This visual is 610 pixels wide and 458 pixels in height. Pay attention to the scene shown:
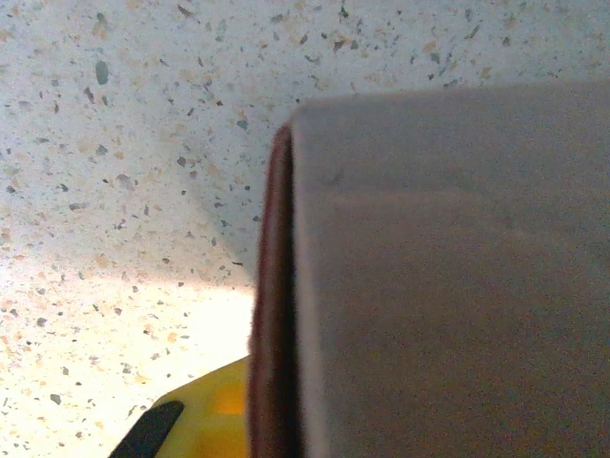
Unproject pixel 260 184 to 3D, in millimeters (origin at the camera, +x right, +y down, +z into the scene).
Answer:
(-13, -12, 105)

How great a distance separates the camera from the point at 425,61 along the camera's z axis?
9.8 centimetres

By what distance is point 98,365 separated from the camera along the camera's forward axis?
12.0 centimetres

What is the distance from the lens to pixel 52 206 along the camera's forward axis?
0.344 ft

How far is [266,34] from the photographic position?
0.10 m

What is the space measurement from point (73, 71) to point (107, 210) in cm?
3.7

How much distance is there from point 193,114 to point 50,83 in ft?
0.12

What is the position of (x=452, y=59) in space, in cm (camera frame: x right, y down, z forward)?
(3.9, -4.5, 9.8)

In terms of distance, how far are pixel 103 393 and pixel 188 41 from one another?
11.3 cm

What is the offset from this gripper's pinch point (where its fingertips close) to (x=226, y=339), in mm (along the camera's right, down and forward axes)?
(-26, 1, 26)

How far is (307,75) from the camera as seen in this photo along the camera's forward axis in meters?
0.10

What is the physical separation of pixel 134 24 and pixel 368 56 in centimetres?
6.0

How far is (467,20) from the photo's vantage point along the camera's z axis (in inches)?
3.75

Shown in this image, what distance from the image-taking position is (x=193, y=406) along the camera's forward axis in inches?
2.43

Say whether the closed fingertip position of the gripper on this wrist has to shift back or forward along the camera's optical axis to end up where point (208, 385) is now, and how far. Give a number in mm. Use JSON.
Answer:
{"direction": "back", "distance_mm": 24}

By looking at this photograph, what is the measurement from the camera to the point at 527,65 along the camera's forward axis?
0.10 meters

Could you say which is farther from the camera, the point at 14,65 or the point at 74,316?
the point at 74,316

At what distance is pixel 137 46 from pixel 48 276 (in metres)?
0.07

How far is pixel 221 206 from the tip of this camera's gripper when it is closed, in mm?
50

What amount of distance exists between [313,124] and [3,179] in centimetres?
8.7

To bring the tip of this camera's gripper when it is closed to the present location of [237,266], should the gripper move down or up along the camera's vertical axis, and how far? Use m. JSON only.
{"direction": "up", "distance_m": 0.023}

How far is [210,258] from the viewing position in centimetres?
11.1

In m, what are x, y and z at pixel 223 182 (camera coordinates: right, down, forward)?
(-0.023, -0.013, 0.105)
